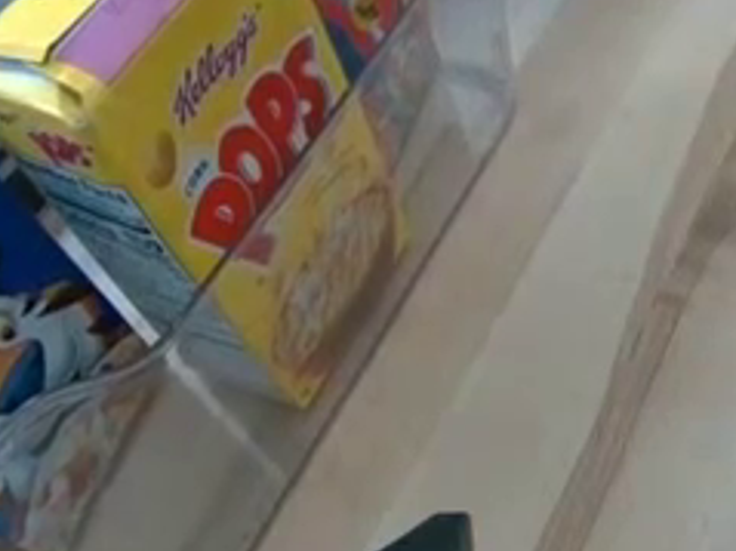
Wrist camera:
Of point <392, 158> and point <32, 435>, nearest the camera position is point <32, 435>.
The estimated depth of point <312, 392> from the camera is 0.310 metres.
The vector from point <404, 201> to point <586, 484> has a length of 0.110 metres.
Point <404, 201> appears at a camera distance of 0.327 metres.
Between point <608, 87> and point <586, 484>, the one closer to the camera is point <586, 484>.
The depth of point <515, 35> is 0.390 metres.
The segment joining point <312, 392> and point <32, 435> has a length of 0.087 metres.
